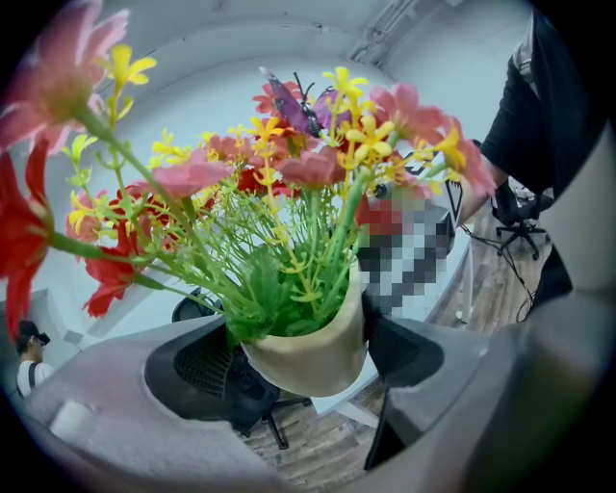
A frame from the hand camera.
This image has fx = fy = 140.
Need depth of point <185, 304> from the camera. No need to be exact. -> 0.56 m from the camera.
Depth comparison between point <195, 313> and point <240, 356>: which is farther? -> It's point <240, 356>.
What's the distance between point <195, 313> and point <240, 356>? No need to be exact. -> The distance is about 0.42 m.
